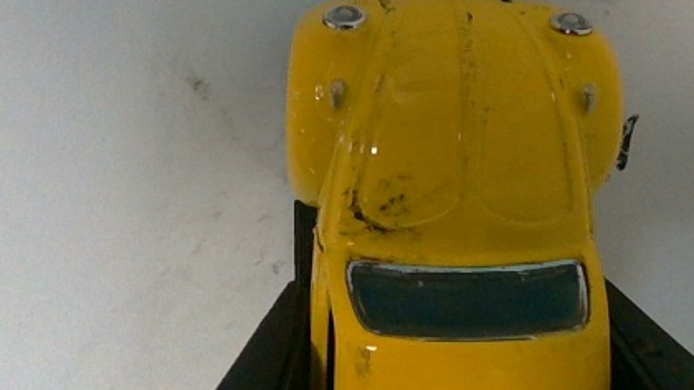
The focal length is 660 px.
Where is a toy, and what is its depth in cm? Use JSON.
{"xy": [455, 131], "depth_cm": 7.7}
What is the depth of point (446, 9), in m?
0.085
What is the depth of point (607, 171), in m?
0.086
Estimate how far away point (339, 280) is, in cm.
7.3
